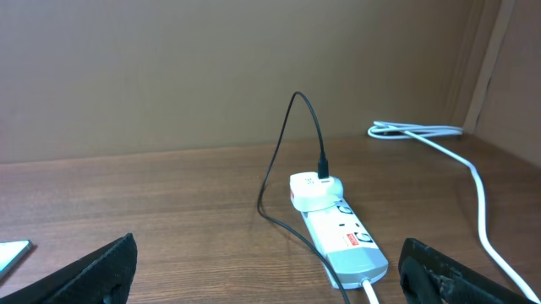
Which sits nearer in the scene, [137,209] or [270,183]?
[137,209]

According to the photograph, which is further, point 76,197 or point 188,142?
point 188,142

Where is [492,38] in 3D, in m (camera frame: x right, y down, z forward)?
(0.479, -0.241, 0.580)

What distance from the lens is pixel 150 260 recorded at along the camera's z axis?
13.21 inches

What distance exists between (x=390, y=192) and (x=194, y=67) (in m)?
0.442

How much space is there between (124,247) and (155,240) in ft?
1.029

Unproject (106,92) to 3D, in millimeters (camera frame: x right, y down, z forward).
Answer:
(-339, -123, 571)

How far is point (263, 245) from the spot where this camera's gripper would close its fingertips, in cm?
27.1

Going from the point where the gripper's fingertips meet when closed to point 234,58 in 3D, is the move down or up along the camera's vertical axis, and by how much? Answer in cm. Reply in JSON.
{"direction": "up", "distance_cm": 22.6}

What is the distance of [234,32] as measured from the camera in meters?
0.544

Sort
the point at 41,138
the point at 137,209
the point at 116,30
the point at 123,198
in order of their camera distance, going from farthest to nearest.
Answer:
the point at 41,138 → the point at 116,30 → the point at 123,198 → the point at 137,209

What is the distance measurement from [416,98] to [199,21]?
51.0cm

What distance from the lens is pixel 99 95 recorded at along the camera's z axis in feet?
1.879

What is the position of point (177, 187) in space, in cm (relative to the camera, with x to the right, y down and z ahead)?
(-16.2, 6.4, 48.9)

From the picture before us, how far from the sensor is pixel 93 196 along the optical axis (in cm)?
47.2

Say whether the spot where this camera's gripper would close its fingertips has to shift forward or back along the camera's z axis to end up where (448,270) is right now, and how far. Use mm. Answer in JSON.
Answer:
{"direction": "back", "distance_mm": 24}

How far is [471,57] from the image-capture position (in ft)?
1.989

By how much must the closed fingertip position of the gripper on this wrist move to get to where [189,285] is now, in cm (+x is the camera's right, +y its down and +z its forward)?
(-8.6, 11.3, 20.7)

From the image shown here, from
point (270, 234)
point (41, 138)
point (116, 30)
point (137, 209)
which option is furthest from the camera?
point (41, 138)

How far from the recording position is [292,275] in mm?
307

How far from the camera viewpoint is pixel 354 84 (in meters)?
0.613

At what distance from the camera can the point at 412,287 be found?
0.086 meters

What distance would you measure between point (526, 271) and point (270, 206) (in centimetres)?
30.9

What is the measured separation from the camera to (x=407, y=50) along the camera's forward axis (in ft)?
1.933

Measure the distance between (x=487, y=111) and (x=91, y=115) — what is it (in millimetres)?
869

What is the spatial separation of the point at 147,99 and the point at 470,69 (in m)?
0.724

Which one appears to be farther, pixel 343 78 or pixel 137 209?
pixel 343 78
